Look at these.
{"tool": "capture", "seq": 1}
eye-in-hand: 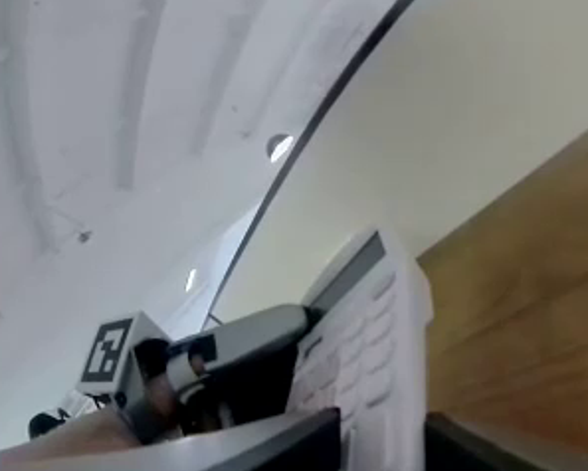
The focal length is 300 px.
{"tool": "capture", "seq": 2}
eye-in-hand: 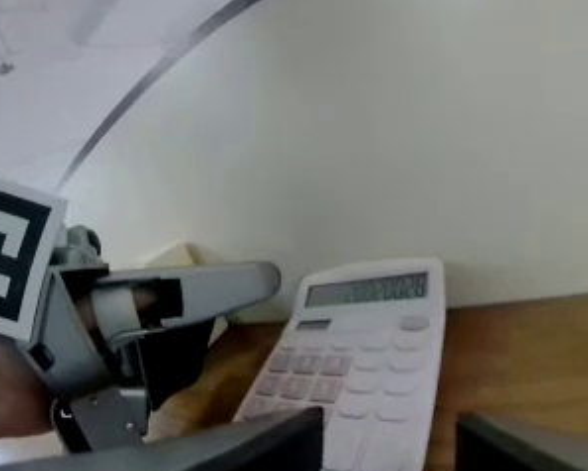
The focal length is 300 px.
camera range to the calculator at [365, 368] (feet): 0.5
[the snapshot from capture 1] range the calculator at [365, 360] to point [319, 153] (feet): 1.2
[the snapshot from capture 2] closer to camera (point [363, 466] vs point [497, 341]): point [363, 466]
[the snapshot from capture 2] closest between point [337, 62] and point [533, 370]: point [533, 370]
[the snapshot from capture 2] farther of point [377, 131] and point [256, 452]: point [377, 131]
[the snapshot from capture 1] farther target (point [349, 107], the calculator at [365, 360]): point [349, 107]
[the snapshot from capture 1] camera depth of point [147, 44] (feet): 9.6
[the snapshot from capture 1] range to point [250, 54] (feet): 13.0
